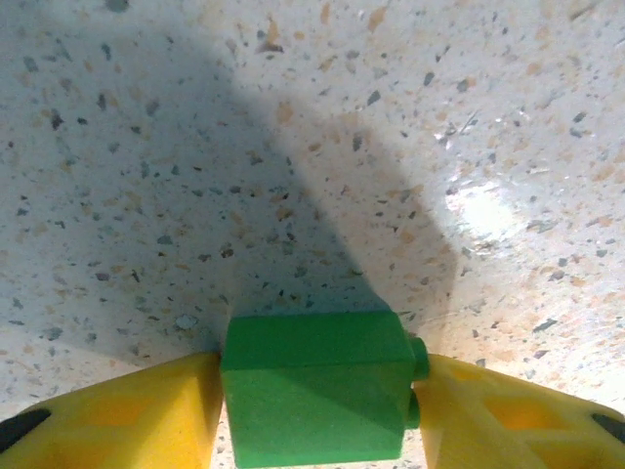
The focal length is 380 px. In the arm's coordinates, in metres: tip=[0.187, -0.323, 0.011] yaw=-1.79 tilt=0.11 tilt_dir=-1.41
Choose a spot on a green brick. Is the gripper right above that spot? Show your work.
Green brick: at (312, 391)
Spot straight below the gripper: (317, 373)
Gap right in the picture ≈ -0.002 m
Gap up in the picture ≈ 0.009 m (measured parallel to the ground, though from here the point appears below the landing spot)
Picture right, in the arm's axes = (cos(yaw), sin(yaw)) = (cos(-1.79), sin(-1.79)) = (-0.217, -0.976)
Picture up, in the arm's axes = (-sin(yaw), cos(yaw)) = (0.976, -0.217)
Move = gap right * picture right + gap up * picture up = -0.002 * (-0.217, -0.976) + 0.009 * (0.976, -0.217) = (0.009, 0.000) m
New position = tip + move = (0.187, -0.323) + (0.009, 0.000) = (0.196, -0.323) m
Length of the move = sqrt(0.009^2 + 0.000^2) = 0.009 m
Lined up (within 0.02 m)? 0.009 < 0.02, so yes
